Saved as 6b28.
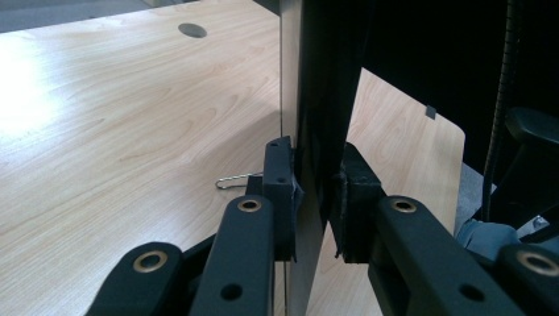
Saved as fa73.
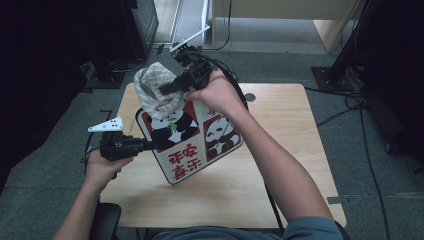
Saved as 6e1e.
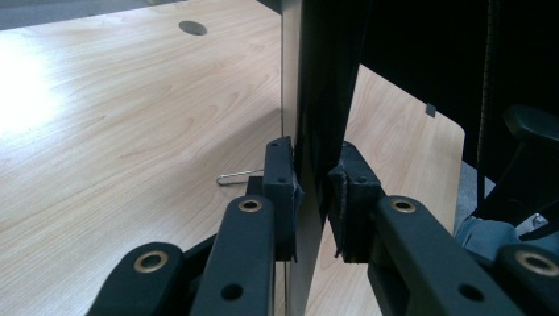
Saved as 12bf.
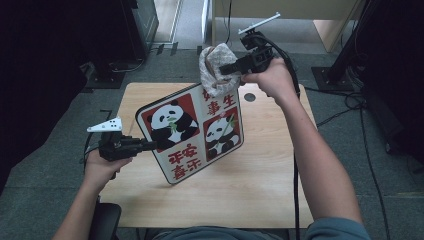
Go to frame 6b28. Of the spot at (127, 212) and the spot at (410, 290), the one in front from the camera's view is the spot at (410, 290).
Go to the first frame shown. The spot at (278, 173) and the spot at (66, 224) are 9 inches apart.
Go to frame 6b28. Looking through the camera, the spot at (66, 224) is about 9 inches away.
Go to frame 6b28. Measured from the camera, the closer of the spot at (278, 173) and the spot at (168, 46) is the spot at (278, 173).
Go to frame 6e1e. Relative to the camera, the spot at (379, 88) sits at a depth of 23 inches.
